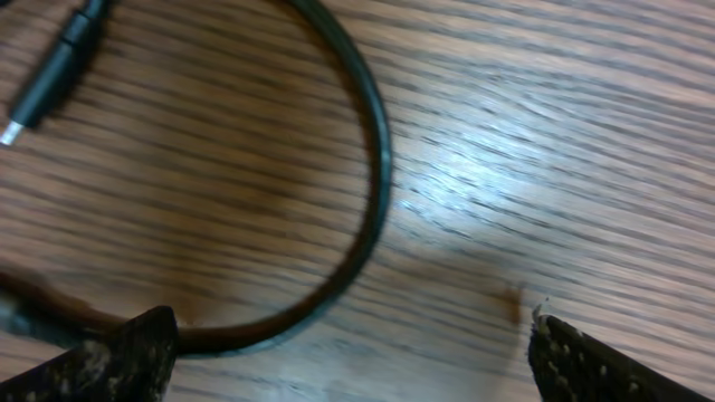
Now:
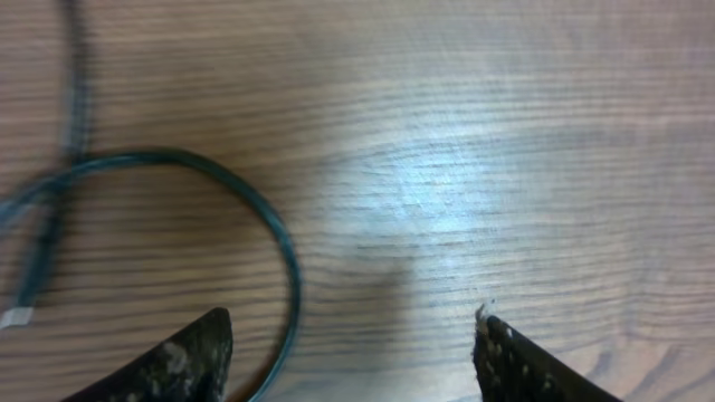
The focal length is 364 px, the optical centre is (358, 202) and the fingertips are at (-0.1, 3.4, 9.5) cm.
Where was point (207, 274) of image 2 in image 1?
[269, 167]
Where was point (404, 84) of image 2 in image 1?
out of view
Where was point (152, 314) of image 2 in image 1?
[183, 193]
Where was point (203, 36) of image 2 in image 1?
out of view
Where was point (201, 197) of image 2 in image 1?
[296, 61]
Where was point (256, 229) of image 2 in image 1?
[350, 128]
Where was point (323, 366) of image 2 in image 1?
[372, 330]
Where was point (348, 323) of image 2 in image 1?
[420, 289]
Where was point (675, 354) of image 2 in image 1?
out of view
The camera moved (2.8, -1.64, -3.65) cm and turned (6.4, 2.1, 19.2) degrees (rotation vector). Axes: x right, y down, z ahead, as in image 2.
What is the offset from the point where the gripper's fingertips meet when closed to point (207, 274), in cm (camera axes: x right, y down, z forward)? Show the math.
Same point in image 1: (269, 167)
Lens distortion: small
Corrected for the turn = (269, 167) rotated by (-6.4, -2.1, -19.2) degrees = (255, 241)
Shift in x = 255 - 207 = 48 px
Pixels from centre = 255 - 358 = -103 px
Depth = (focal length × move right - pixels from centre × move ahead) / shift = (364 × 2.8 - (-103) × (-3.65)) / 48 = (1019.2 - 375.95) / 48 = 643.25 / 48 = 13.4 cm
Right of the camera = (x - centre x) × depth / focal length = (207 - 358) × 13.4 / 364 = -5.6 cm
Down from the camera = (y - centre y) × depth / focal length = (274 - 202) × 13.4 / 364 = 2.7 cm
Offset = (right, down, depth) - fingertips = (-5.6, 2.7, 13.4) - (-0.1, 3.4, 9.5) = (-5.5, -0.7, 3.9) cm
Would closing now pinch that exact spot? no
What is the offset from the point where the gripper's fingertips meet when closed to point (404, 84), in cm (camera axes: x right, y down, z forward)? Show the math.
Same point in image 1: out of view, so can't triangulate
Depth ≈ 13.8 cm
Right of the camera = (x - centre x) × depth / focal length = (404 - 358) × 13.8 / 364 = 1.7 cm
Down from the camera = (y - centre y) × depth / focal length = (84 - 202) × 13.8 / 364 = -4.5 cm
Offset = (right, down, depth) - fingertips = (1.7, -4.5, 13.8) - (-0.1, 3.4, 9.5) = (1.8, -7.9, 4.3) cm
Would closing now pinch that exact spot? no
